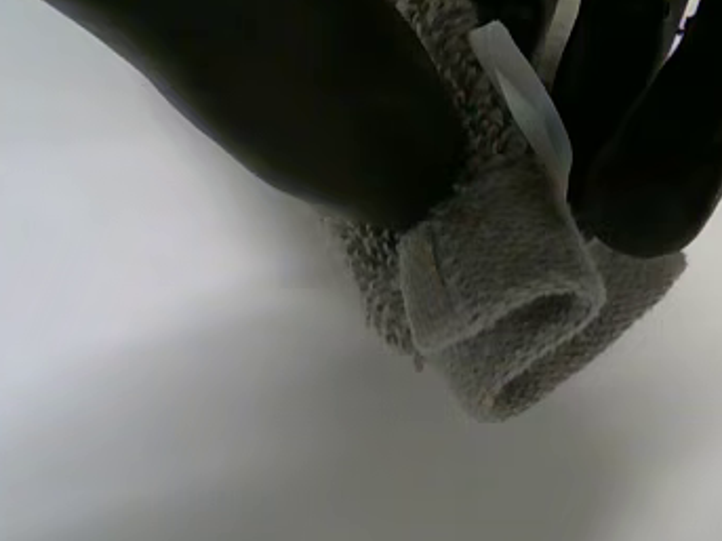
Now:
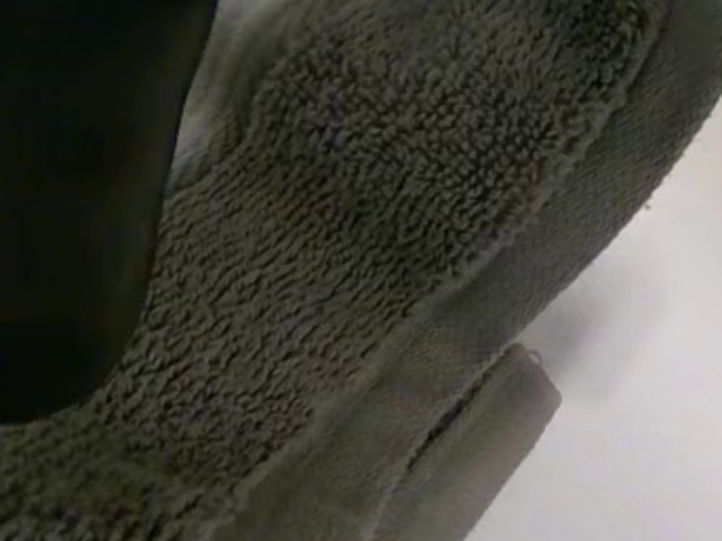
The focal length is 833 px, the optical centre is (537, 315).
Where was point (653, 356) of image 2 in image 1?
out of view
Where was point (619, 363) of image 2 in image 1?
out of view
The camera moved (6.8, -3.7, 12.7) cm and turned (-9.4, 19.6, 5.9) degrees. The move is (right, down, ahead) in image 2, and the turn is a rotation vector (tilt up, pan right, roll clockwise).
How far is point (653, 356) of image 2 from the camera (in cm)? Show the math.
In image 1: out of view, so can't triangulate
Estimated depth ~ 27.2 cm
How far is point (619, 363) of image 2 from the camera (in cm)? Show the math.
In image 1: out of view, so can't triangulate
Estimated depth ~ 25.6 cm
